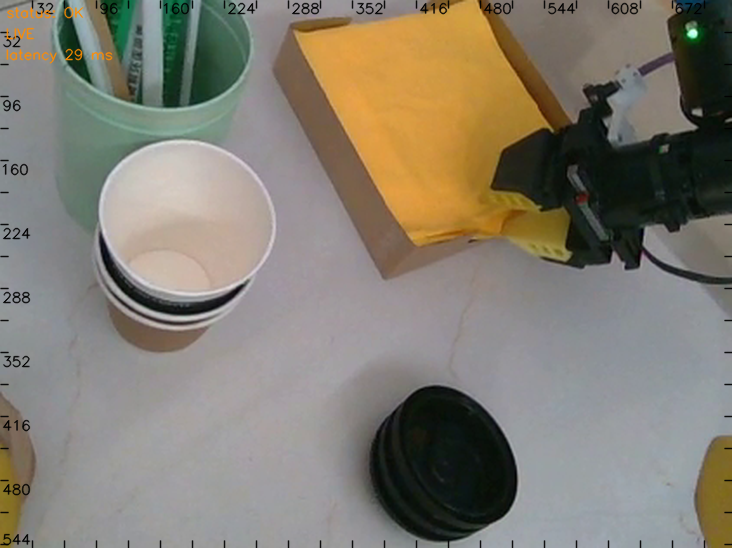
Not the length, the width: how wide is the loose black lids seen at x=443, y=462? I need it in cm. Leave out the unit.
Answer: 8.7
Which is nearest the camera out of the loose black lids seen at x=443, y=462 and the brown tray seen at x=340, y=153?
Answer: loose black lids
